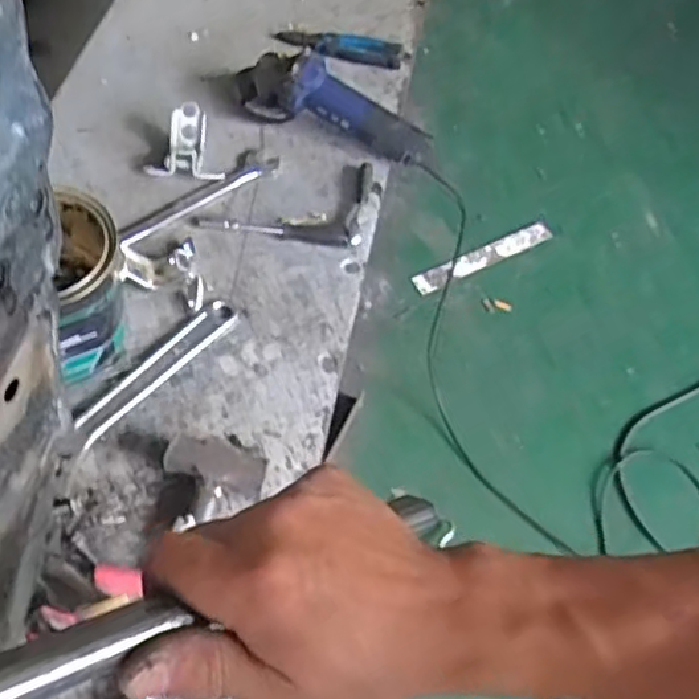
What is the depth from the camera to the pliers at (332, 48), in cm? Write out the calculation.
Edge pixels: (272, 35), (407, 58)
Real size across the view ≈ 21.8 cm
Size in the image = sqrt((407 - 272)^2 + (58 - 35)^2) = 137 px
Focal length ≈ 800 px
Distance from the camera = focal length * real size / size in the image = 800 * 21.8 / 137 = 127.3 cm
